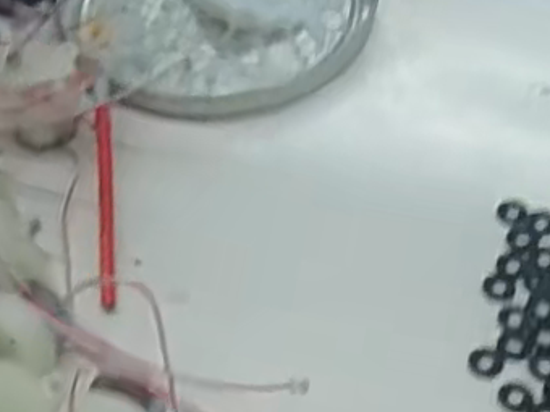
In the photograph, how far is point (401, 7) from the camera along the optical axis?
1.385 feet

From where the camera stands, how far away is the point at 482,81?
394 millimetres

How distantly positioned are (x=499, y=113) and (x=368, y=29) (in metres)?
0.066

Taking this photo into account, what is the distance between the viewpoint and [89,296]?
33.5 centimetres

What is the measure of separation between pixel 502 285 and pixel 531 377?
0.035m

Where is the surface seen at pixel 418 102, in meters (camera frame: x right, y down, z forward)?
(0.054, -0.039, 0.390)

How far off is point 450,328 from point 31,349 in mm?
130

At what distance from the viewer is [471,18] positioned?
415 mm

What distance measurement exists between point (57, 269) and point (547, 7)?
22.2 centimetres

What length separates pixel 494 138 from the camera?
14.80 inches

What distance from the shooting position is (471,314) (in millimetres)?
327

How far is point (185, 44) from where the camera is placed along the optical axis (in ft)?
1.359

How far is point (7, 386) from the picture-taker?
0.280 meters

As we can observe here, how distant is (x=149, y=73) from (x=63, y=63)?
3.3 cm

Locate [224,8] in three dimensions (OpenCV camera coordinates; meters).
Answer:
(-0.021, -0.079, 0.414)

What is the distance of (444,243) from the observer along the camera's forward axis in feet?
1.137

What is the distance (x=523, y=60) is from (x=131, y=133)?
15.3cm

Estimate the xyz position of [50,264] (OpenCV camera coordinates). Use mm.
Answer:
(-76, 20, 344)
